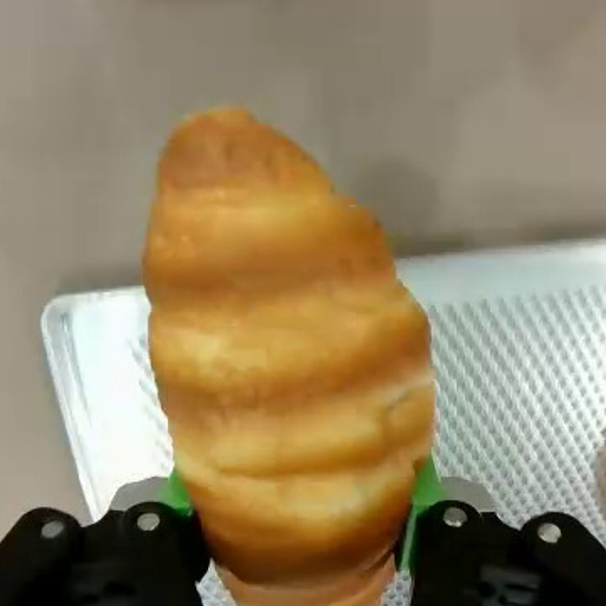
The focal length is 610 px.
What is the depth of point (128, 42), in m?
0.23
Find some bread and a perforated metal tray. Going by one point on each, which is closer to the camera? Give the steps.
Bread: pixel (289, 334), depth: about 9.4 cm
Perforated metal tray: pixel (554, 334), depth: about 27.3 cm
Depths: 9.4 < 27.3
Closer to the camera: bread
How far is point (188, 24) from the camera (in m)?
0.23
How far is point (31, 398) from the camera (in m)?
0.27
